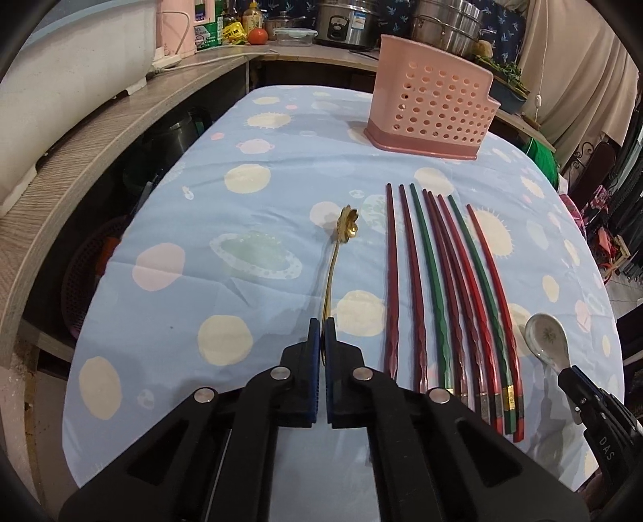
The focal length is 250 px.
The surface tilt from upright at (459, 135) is 6°.
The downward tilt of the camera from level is 56°.
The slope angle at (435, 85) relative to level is 90°.
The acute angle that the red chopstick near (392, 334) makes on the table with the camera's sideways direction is 86°.
